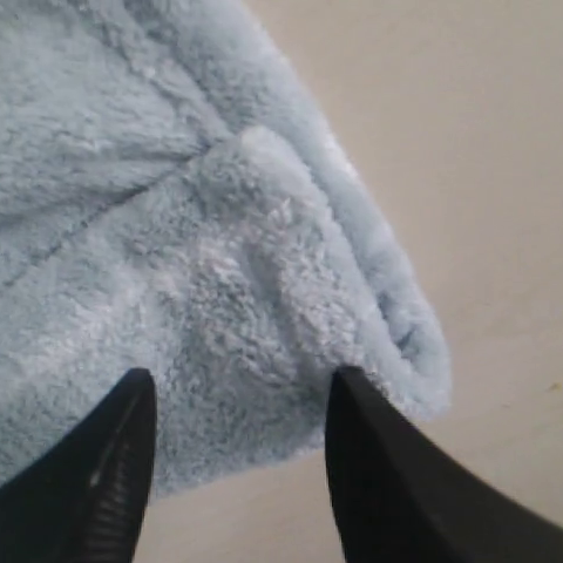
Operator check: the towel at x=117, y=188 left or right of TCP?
left
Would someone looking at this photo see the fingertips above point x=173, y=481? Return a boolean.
true
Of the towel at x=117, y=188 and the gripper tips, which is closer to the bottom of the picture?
the gripper tips
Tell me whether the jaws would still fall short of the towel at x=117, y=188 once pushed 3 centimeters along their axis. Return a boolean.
false
